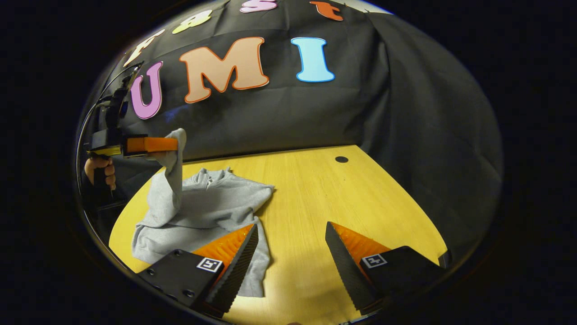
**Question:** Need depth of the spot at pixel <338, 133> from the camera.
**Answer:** Estimated at 65.1 centimetres.

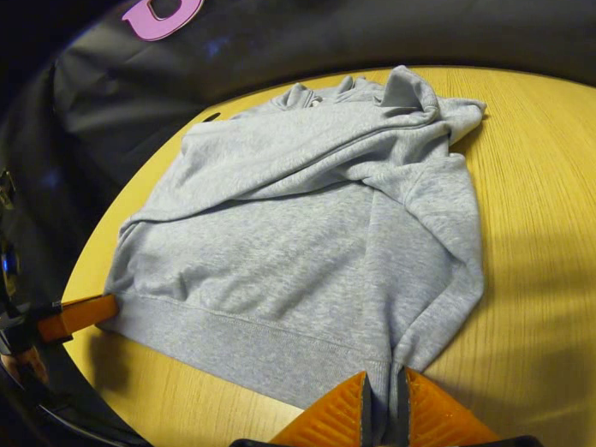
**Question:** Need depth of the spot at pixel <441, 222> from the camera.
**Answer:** Estimated at 16.8 centimetres.

